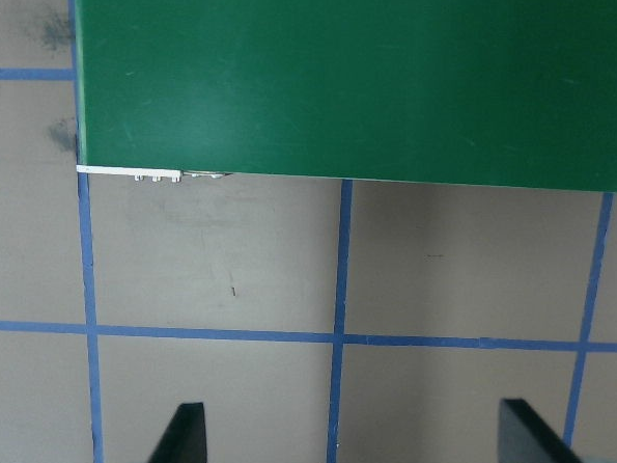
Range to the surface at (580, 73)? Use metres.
Roughly 0.352 m
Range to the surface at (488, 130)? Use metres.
Roughly 0.359 m
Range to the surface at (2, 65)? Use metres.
Roughly 0.422 m
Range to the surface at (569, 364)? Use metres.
Roughly 0.469 m
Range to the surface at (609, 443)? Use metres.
Roughly 0.485 m
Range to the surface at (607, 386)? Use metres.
Roughly 0.474 m
